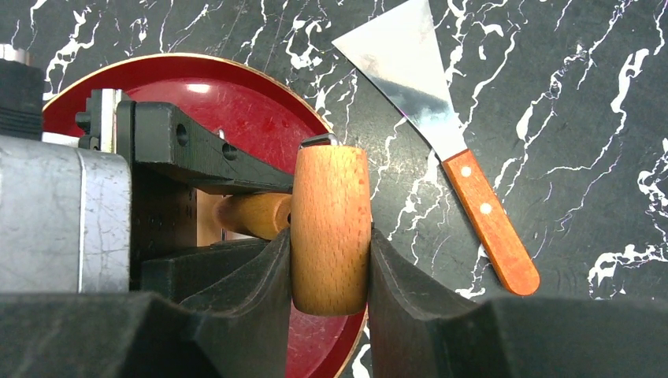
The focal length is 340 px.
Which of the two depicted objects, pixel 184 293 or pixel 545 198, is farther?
pixel 545 198

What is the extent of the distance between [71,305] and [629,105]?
1.135 ft

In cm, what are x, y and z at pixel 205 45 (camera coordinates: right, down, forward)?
(-10.5, -12.1, 27.8)

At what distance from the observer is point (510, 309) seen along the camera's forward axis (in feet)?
0.11

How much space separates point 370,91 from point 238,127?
109 millimetres

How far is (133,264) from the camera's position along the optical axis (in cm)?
10.9

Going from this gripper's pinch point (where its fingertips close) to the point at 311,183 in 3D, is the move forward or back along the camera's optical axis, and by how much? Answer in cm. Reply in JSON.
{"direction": "back", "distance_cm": 2.8}

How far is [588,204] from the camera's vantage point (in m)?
0.26

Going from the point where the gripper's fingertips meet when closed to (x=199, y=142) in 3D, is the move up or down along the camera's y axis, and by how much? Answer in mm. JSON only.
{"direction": "up", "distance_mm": 37}

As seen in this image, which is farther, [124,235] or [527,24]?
[527,24]

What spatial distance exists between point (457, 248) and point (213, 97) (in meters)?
0.23

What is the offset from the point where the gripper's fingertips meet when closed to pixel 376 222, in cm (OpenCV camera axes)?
(4.0, 0.6, 12.0)

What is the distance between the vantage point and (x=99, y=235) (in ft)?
0.22

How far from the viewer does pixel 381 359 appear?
9.3cm

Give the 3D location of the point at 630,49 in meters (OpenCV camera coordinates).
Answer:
(0.226, -0.109, 0.258)

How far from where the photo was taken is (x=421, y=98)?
0.27m

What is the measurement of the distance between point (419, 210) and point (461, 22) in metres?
0.15

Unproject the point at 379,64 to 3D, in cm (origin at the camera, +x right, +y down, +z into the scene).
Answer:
(3.5, -10.0, 26.8)

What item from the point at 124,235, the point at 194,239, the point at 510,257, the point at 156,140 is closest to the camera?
the point at 124,235

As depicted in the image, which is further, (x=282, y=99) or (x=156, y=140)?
(x=282, y=99)

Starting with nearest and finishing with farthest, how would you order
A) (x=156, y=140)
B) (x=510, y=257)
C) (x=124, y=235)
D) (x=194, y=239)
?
(x=124, y=235)
(x=156, y=140)
(x=194, y=239)
(x=510, y=257)

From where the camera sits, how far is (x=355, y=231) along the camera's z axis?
0.390 ft

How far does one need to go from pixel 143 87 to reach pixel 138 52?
3.1cm

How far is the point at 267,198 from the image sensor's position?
0.16 metres

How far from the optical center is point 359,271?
120 mm

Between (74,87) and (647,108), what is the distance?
43.5 cm

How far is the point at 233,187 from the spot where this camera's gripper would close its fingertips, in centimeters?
4.5
